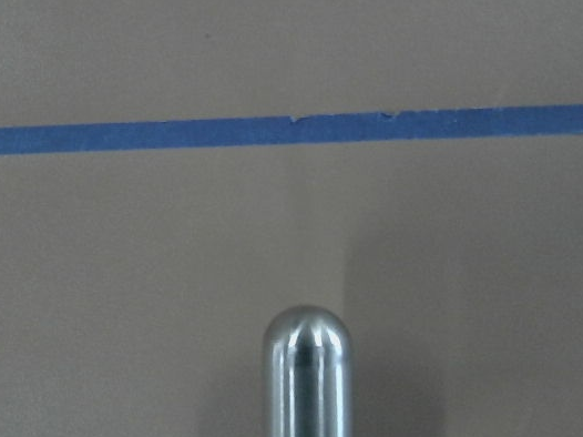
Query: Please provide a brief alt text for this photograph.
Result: A shiny, round-ended metal object points toward a strip of blue tape on a plain greyish-brown surface.
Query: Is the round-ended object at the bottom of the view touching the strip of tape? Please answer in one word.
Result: No
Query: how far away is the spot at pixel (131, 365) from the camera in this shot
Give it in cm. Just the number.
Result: 18.3
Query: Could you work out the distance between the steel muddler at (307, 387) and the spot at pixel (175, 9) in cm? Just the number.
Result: 13.6
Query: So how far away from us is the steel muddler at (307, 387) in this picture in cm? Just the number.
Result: 15.7
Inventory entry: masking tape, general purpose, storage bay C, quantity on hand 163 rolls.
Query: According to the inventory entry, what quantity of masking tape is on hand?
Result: The inventory entry lists 163 rolls of masking tape on hand.
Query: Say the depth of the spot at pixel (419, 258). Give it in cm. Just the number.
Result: 17.9
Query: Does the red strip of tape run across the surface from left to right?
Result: It does, but the tape is blue.
